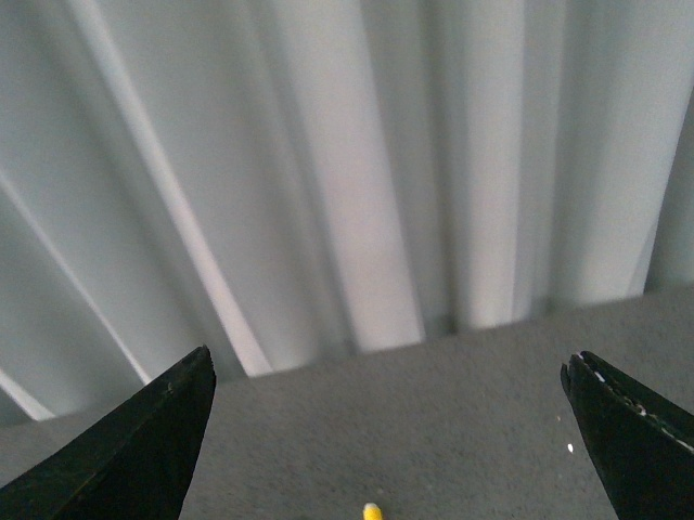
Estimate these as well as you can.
Estimate the distance from the camera to pixel (163, 381). -> Somewhere near 3.3in.
Find the distance between pixel (415, 342) and the camera. -> I'd say 22.1in.
How far does pixel (424, 270) lie from the point of view of this shot? -> The depth is 20.9in.
Between pixel (415, 342) and pixel (210, 177), how far is it? -> They're about 12.7in apart.
is the camera less than 35in away from pixel (605, 173)
Answer yes or no. -> Yes
Pixel (470, 160) is it farther from camera than pixel (266, 327)? Answer yes or no. -> No
How far would I have to move to get from pixel (424, 270) to pixel (470, 160) in a straight line? -> Best guess: 5.8in.
